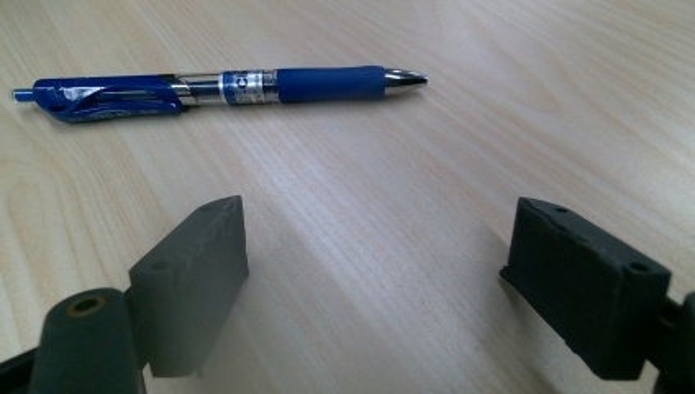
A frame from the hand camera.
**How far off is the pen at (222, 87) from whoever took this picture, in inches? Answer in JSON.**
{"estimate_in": 5.0}

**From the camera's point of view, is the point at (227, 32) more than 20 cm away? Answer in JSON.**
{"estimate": false}

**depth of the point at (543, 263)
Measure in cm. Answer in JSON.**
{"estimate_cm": 7.7}

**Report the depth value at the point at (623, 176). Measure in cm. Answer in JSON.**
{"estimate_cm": 11.8}

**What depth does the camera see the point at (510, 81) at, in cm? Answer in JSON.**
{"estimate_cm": 14.0}

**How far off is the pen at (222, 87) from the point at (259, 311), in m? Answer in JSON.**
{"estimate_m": 0.079}

